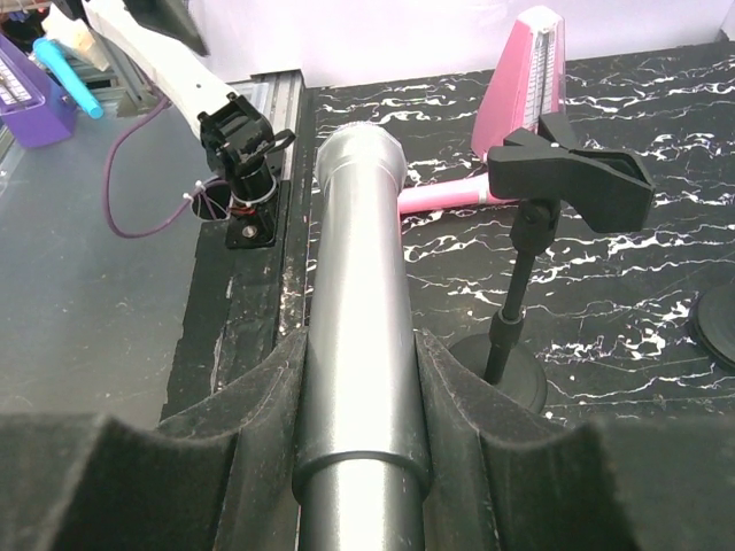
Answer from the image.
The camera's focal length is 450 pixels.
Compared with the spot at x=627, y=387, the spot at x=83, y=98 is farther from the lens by 386 mm.
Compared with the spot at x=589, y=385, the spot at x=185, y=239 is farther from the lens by 181 mm.
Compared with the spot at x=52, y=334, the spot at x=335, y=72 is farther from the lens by 259 mm.
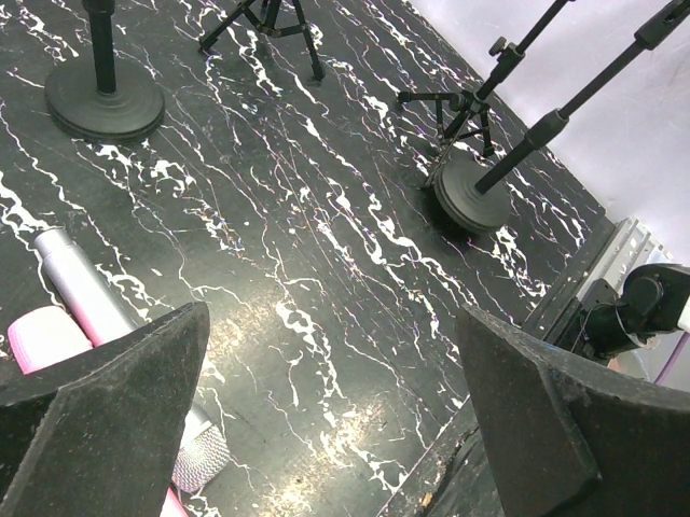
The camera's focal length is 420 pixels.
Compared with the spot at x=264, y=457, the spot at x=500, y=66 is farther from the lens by 136 mm.
